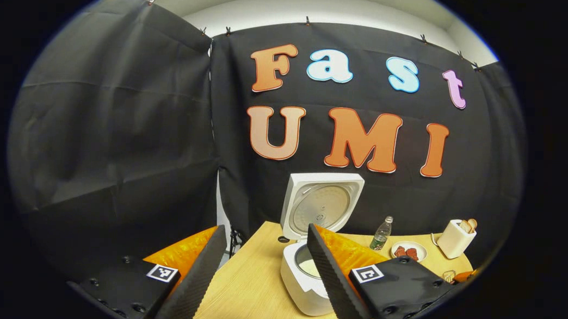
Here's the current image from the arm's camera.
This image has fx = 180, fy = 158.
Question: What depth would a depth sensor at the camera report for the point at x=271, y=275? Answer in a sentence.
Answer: The camera is 459 millimetres from the point at x=271, y=275.

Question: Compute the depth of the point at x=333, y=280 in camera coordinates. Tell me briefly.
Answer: 74 millimetres from the camera.

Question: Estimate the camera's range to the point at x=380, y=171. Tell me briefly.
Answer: Around 717 millimetres.

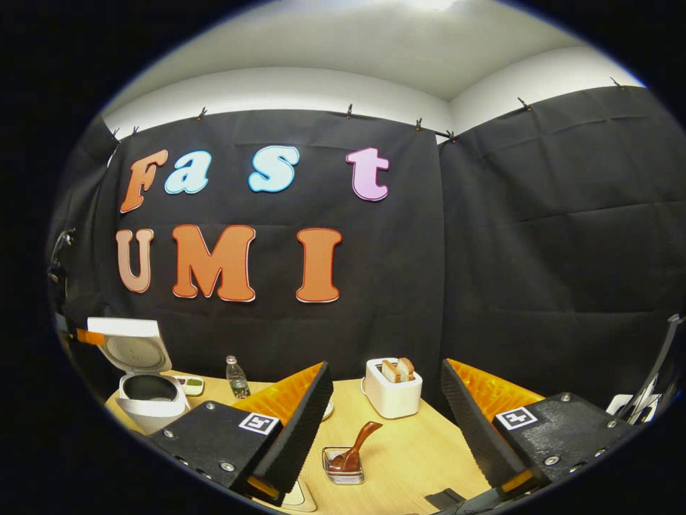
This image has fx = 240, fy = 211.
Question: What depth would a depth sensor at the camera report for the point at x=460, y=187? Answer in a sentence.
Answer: The camera is 943 millimetres from the point at x=460, y=187.

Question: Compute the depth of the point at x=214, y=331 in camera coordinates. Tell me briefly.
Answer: 765 millimetres from the camera.

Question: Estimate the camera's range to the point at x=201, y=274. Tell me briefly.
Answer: Around 765 millimetres.

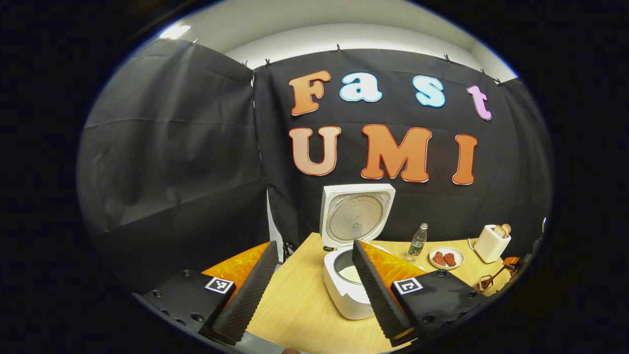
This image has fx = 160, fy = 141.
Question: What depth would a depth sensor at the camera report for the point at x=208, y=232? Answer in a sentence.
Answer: The camera is 580 millimetres from the point at x=208, y=232.

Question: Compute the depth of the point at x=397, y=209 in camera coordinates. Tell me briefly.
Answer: 717 millimetres from the camera.

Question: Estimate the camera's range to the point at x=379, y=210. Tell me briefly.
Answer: Around 446 millimetres.

